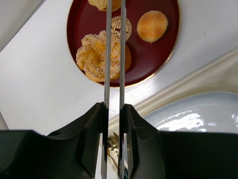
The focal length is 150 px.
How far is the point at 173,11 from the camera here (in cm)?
32.8

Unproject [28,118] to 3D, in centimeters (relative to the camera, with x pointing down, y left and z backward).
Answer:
(10.1, 33.8, -54.1)

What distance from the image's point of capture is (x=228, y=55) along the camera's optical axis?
0.303 meters

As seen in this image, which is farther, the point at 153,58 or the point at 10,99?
the point at 10,99

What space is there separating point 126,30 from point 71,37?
16.3 cm

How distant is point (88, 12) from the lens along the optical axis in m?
0.406

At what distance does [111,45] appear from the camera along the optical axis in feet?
1.018

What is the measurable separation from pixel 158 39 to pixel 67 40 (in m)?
0.249

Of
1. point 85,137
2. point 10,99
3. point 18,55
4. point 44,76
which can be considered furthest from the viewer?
point 10,99

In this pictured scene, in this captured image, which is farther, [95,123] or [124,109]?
[124,109]

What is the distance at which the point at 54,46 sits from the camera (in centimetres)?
46.2

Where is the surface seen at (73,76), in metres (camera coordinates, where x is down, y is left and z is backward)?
(-0.043, 0.141, -0.450)

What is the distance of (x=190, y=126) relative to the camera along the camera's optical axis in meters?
0.342

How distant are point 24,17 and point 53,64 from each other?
0.200 m

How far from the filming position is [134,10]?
360mm

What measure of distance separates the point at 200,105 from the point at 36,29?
539 mm

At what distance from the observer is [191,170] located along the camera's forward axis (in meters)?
0.029

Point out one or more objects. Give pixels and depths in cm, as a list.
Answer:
- bread [152, 26]: 31.6 cm
- red round tray [148, 60]: 36.2 cm
- sugary flower-shaped pastry [93, 56]: 34.5 cm
